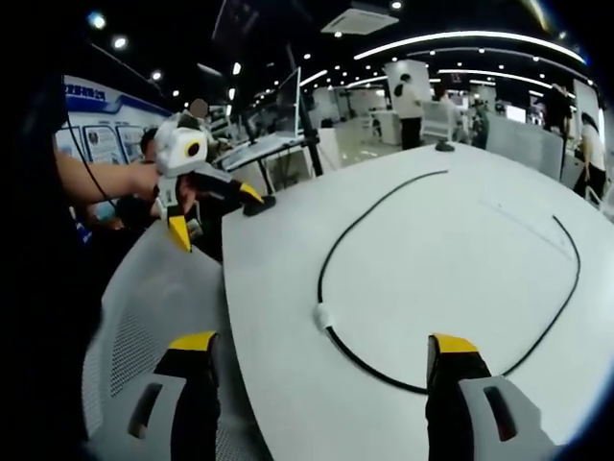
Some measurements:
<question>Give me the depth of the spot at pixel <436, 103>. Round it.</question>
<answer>Around 77 inches.</answer>
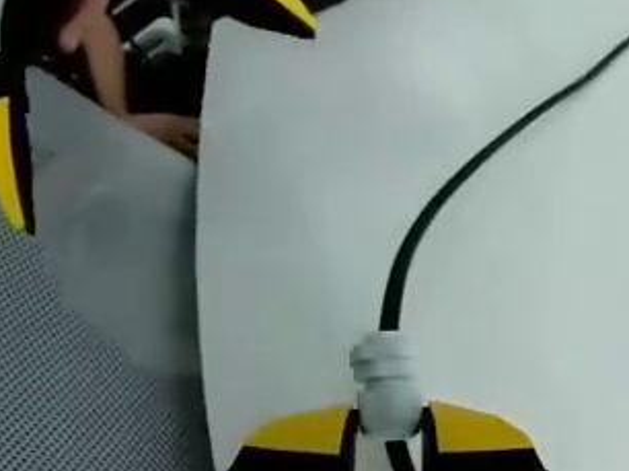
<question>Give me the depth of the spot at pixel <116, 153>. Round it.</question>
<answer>Around 12 inches.</answer>
